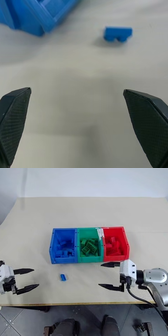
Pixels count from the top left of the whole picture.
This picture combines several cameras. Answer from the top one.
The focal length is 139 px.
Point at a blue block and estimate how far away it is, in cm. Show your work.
Position in the image: (118, 34)
Edges: (104, 34), (131, 35)
Span in pixels = sqrt((131 - 104)^2 + (35 - 34)^2) = 27 px
Physical span: about 3.2 cm
Distance = focal length * physical span / span in pixels = 139 * 3.2 / 27 = 16.5 cm
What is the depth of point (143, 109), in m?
0.076
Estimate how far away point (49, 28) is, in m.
0.149
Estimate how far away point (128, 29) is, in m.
0.160
